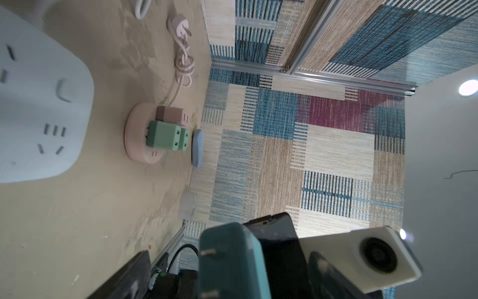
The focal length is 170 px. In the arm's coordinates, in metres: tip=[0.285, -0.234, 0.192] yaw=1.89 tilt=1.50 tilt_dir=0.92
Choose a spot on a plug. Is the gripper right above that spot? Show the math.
Plug: pixel (229, 261)
Spot straight below the gripper: (228, 241)
Gap right in the picture ≈ -0.002 m
Gap up in the picture ≈ 0.015 m, ignoring height (the point only appears below the landing spot because of the viewpoint)
Picture right, in the arm's axes = (cos(yaw), sin(yaw)) = (cos(1.89), sin(1.89)) = (-0.314, 0.949)
Picture up, in the arm's axes = (-sin(yaw), cos(yaw)) = (-0.949, -0.314)
Move = gap right × picture right + gap up × picture up = -0.002 × (-0.314, 0.949) + 0.015 × (-0.949, -0.314) = (-0.014, -0.007) m
New position = tip + move = (0.285, -0.234) + (-0.014, -0.007) = (0.271, -0.241) m
Length of the move = √((-0.014)² + (-0.007)²) = 0.016 m
Lined up (within 0.02 m)? 0.016 < 0.02, so yes
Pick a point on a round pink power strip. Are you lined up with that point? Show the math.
Round pink power strip: pixel (145, 135)
Spot straight below the gripper: (228, 241)
Gap right in the picture ≈ 0.071 m, ignoring height (the point only appears left of the landing spot because of the viewpoint)
Gap up in the picture ≈ -0.162 m, ignoring height (the point only appears above the landing spot because of the viewpoint)
Picture right, in the arm's axes = (cos(yaw), sin(yaw)) = (cos(1.89), sin(1.89)) = (-0.314, 0.949)
Picture up, in the arm's axes = (-sin(yaw), cos(yaw)) = (-0.949, -0.314)
Move = gap right × picture right + gap up × picture up = 0.071 × (-0.314, 0.949) + (-0.162) × (-0.949, -0.314) = (0.131, 0.118) m
New position = tip + move = (0.285, -0.234) + (0.131, 0.118) = (0.416, -0.116) m
Length of the move = √(0.131² + 0.118²) = 0.176 m
Lined up (within 0.02 m)? 0.176 ≥ 0.02, so no
